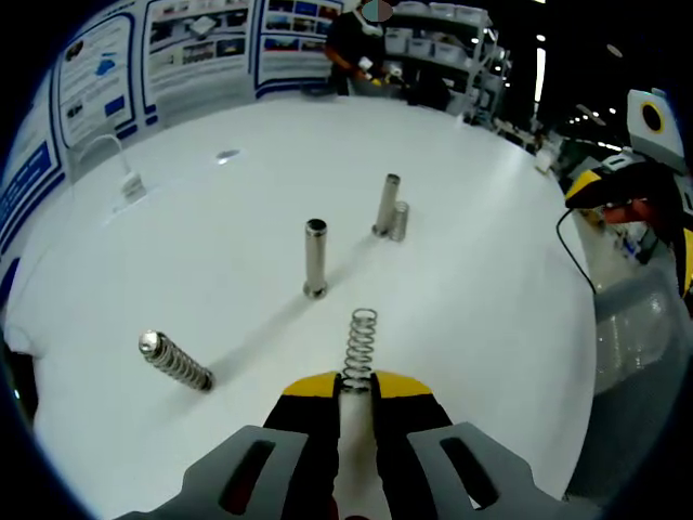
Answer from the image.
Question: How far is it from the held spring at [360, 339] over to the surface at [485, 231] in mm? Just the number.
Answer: 208

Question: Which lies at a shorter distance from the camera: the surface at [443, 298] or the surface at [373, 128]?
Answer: surface at [443, 298]

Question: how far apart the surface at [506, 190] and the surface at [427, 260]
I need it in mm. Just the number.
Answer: 330

